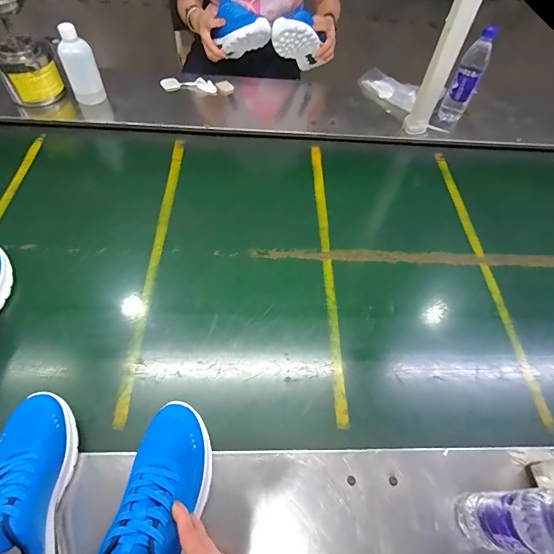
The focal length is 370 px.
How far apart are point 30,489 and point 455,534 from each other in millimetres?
536

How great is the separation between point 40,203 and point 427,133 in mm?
1092

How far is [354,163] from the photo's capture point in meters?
1.03

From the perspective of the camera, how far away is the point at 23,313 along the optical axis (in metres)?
0.65

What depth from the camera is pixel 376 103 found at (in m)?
1.05

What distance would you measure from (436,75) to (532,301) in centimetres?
55.6

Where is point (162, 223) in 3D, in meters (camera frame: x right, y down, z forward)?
(-0.242, -0.113, 0.777)

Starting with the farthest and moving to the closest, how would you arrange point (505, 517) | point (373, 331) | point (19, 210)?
point (19, 210) → point (373, 331) → point (505, 517)

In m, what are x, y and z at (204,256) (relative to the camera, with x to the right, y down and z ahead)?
(-0.148, -0.041, 0.747)

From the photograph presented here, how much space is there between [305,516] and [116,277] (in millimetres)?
516

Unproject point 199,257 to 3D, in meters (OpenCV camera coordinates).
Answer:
(-0.157, -0.040, 0.745)

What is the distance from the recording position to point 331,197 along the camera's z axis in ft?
3.56

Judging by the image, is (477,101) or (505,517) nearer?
(505,517)

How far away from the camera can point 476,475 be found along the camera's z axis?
54.1 centimetres

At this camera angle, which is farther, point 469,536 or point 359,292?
point 359,292

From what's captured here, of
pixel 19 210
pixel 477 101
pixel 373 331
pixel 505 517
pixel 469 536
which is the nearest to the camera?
pixel 505 517

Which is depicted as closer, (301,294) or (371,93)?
(301,294)

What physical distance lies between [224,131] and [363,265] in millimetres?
513

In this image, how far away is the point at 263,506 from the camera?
1.662ft

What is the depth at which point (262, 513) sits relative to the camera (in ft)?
1.65

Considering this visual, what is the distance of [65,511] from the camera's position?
47.8 centimetres

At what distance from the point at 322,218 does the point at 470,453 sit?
515mm

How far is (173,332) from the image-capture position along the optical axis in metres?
0.66
